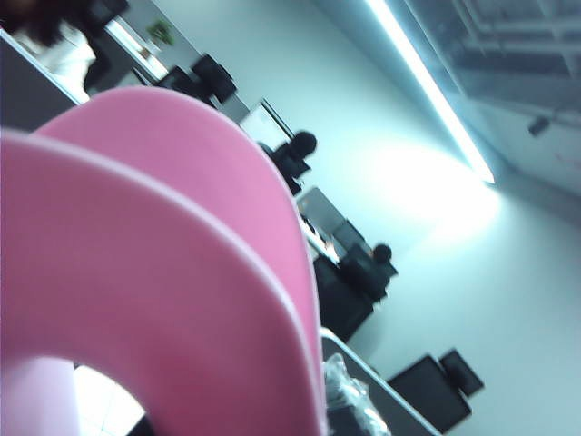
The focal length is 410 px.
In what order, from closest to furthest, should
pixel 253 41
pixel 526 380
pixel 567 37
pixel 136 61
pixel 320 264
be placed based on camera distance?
pixel 320 264
pixel 567 37
pixel 526 380
pixel 136 61
pixel 253 41

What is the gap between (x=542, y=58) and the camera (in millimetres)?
2815

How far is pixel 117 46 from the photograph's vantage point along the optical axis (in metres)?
3.18

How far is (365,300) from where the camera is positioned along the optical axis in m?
2.11

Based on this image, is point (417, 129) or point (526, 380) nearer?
point (526, 380)

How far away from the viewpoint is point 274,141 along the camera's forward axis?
3.67 m

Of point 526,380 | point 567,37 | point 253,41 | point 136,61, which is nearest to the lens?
point 567,37

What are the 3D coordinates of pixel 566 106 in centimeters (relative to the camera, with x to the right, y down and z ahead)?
(188.6, -76.5, 287.9)

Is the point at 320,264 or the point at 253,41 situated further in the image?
the point at 253,41

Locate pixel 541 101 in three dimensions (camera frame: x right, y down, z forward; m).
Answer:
(1.826, -0.857, 3.081)

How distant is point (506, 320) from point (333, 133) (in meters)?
2.14

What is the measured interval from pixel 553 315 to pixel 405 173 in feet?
5.70

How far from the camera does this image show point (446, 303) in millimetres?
3533

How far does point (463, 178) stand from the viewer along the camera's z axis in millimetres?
4120

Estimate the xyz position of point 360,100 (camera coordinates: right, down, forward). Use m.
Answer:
(0.612, -1.094, 3.889)

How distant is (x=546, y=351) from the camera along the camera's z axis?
9.349 ft

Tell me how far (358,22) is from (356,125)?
0.92 metres

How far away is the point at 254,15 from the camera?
3.68 metres

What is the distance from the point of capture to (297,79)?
377.7cm

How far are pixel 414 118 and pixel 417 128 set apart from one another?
9.9 centimetres

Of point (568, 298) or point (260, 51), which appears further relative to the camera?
point (260, 51)

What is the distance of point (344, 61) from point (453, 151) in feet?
4.52

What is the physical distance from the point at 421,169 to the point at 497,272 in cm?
120.4
